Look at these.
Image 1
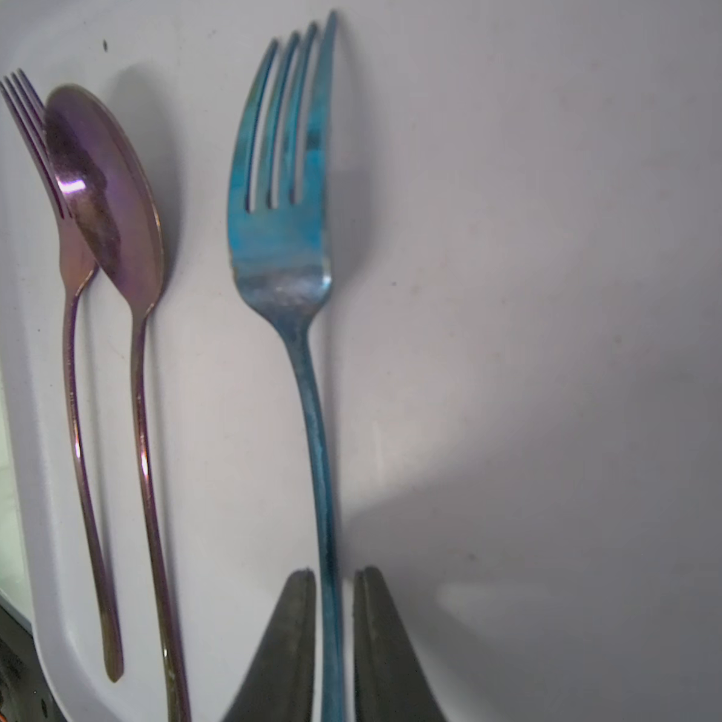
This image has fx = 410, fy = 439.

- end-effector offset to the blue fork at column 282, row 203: 1.2 centimeters left, 7.8 centimeters up, 1.9 centimeters forward
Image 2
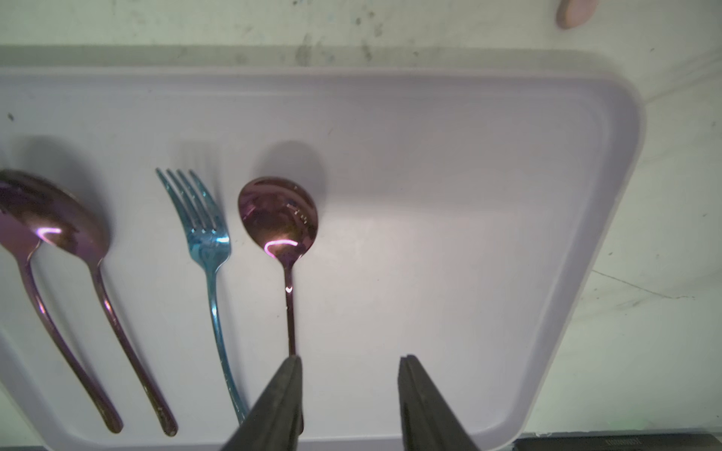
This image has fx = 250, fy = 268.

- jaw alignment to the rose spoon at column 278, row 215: 4.1 centimeters left, 3.4 centimeters up
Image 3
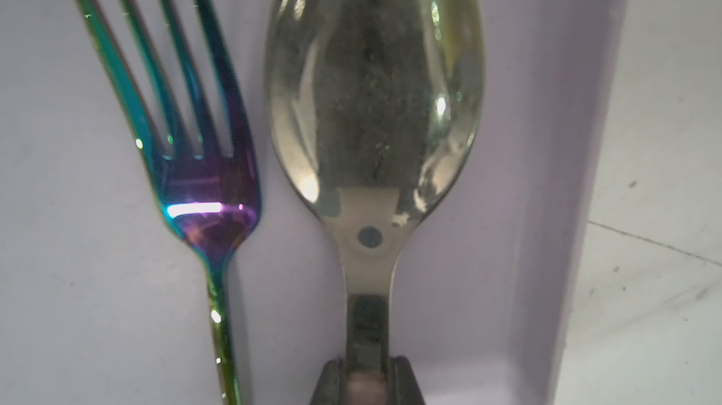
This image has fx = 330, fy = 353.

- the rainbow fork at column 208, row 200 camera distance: 7.4 centimeters
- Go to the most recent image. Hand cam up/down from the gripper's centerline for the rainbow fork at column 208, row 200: up
